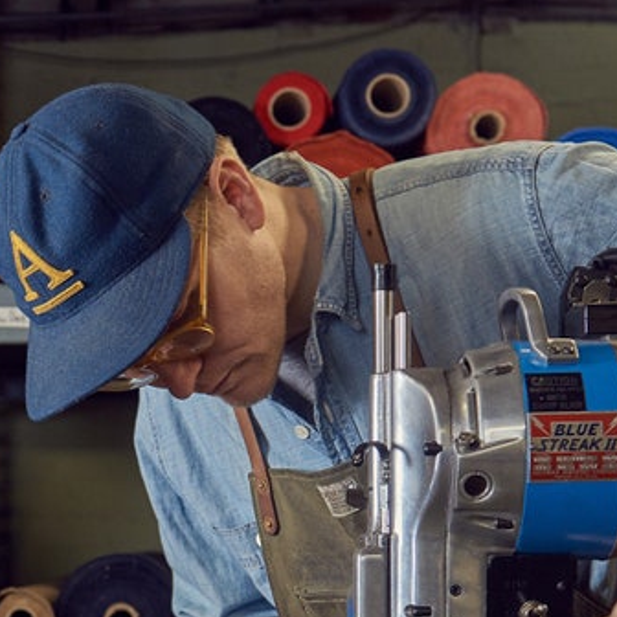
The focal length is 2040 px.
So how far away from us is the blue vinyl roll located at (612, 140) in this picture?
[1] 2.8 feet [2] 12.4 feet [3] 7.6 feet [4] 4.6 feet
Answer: [3] 7.6 feet
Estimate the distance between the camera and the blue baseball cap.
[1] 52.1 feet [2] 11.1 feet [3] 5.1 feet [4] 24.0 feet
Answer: [3] 5.1 feet
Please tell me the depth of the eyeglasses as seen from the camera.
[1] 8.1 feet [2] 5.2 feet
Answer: [2] 5.2 feet
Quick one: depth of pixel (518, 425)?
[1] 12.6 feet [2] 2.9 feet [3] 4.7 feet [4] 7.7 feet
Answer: [3] 4.7 feet
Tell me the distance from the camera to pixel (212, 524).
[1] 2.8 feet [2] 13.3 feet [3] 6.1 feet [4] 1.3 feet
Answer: [3] 6.1 feet
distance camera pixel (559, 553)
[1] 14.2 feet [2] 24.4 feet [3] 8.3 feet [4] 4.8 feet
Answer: [4] 4.8 feet
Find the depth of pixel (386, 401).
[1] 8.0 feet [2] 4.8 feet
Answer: [2] 4.8 feet
